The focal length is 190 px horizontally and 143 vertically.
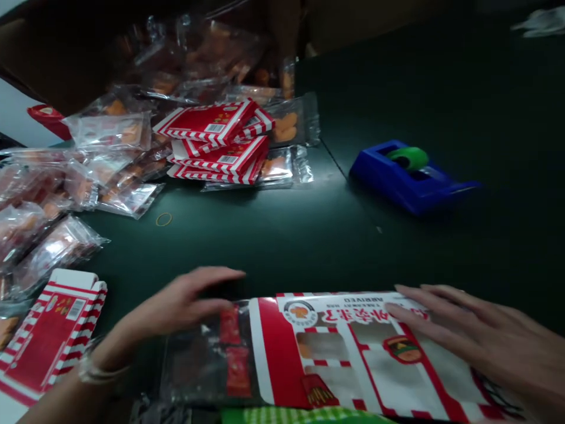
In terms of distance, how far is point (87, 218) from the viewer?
0.386 m

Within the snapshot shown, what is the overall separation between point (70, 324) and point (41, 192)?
56.2 cm

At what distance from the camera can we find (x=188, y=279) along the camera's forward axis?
0.715ft

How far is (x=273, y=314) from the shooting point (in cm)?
25.3

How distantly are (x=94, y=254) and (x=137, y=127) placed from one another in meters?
0.442

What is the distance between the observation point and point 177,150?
1.296ft

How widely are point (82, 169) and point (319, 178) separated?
0.645 metres

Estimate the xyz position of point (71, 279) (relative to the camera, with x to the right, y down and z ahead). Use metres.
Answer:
(-0.422, 0.190, 0.264)

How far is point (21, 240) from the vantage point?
0.275m

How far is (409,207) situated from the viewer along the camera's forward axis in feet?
1.219

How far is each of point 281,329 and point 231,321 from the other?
6.6 cm

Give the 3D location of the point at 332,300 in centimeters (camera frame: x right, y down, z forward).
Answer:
(5.8, 14.8, 27.2)

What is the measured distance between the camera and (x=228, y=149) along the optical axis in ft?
1.270

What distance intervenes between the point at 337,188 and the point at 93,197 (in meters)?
0.601

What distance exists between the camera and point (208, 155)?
15.45 inches

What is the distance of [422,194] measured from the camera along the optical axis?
0.345 meters

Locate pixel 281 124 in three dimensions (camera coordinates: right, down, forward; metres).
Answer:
(-0.005, -0.279, 0.471)

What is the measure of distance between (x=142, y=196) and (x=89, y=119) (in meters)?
0.331

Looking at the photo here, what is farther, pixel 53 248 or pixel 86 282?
pixel 53 248
